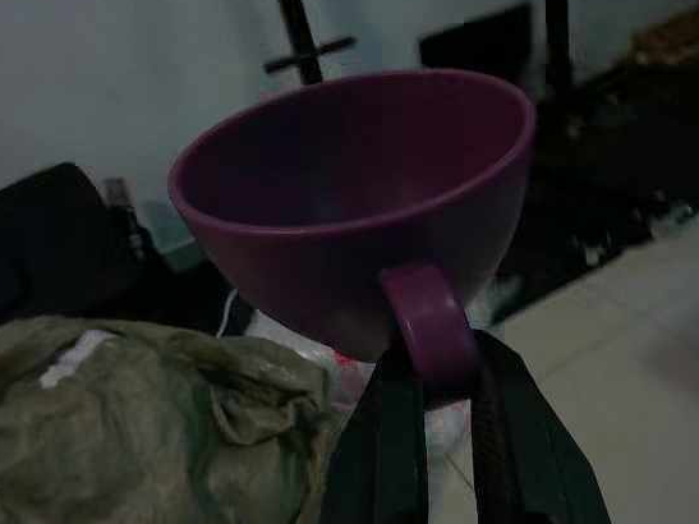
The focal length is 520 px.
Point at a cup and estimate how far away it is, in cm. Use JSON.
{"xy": [357, 193], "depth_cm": 18.1}
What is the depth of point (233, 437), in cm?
69.7
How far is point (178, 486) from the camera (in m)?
0.627
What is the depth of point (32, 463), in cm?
60.5
